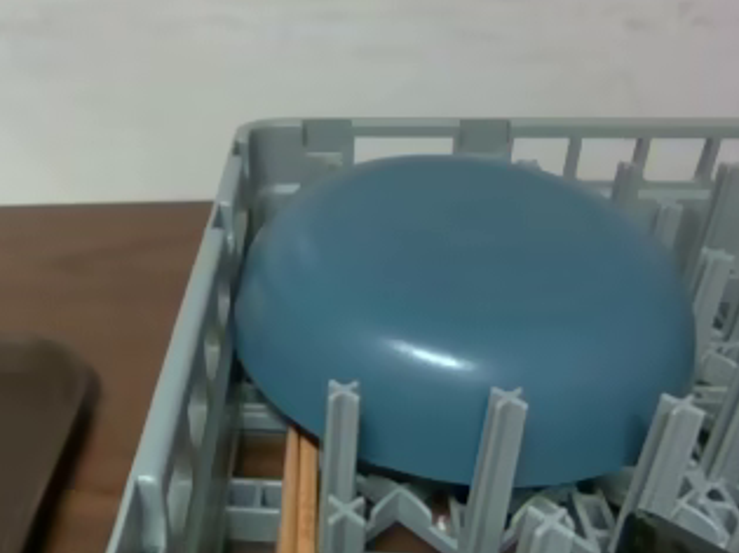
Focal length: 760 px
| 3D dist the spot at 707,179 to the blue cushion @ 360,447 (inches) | blue cushion not visible |
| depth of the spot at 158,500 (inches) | 8 |
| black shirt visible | N |
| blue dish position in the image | 460,312 |
